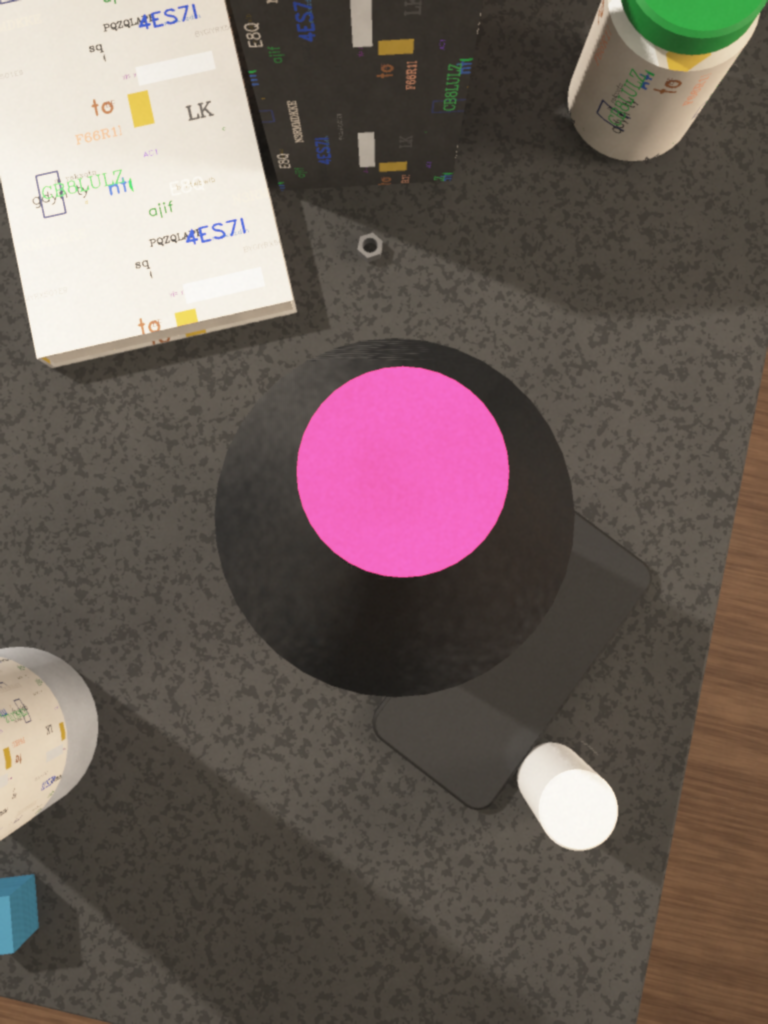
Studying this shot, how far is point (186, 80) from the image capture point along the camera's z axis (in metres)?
0.42

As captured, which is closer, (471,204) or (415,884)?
(415,884)

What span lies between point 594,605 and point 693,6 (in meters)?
0.28

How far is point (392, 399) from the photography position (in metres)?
0.11

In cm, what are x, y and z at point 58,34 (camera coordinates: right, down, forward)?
(-18.0, -26.4, 42.1)

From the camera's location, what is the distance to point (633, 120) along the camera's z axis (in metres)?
0.39

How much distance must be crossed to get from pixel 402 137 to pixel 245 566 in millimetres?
301

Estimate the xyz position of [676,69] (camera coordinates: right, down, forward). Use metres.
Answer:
(0.135, -0.205, 0.353)

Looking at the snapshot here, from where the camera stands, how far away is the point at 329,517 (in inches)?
4.22

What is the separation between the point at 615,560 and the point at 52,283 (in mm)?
337

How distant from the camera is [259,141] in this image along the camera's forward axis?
1.433 feet

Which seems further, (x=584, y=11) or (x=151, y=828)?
(x=584, y=11)

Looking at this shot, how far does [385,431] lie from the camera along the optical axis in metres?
0.11

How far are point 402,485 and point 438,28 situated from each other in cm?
28.2

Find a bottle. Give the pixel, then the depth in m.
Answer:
(396, 513), 0.107 m

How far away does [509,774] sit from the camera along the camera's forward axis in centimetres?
40.0

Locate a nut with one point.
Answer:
(373, 240)

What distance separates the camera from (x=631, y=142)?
412 mm
